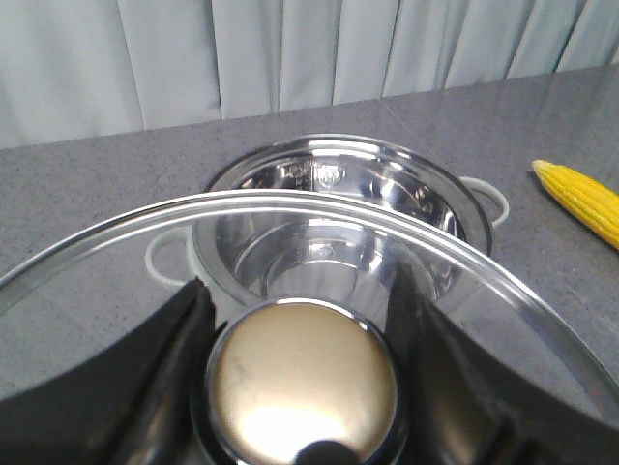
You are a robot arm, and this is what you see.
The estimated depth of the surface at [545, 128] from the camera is 76.9 centimetres.
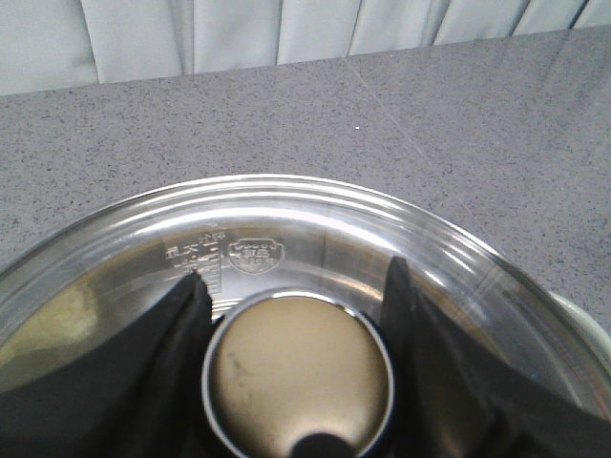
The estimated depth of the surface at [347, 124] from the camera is 47.8 centimetres.
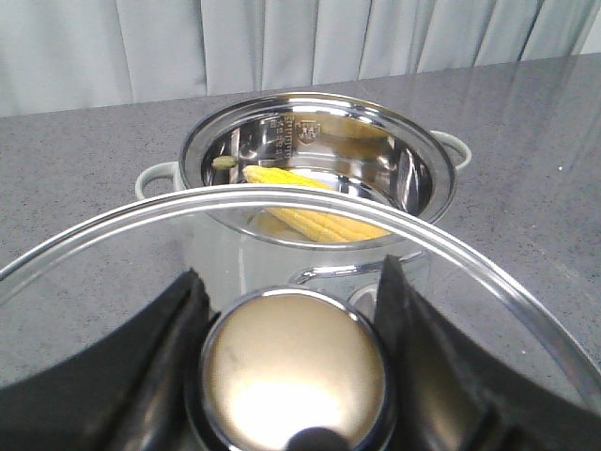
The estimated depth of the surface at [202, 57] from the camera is 72.3 centimetres.
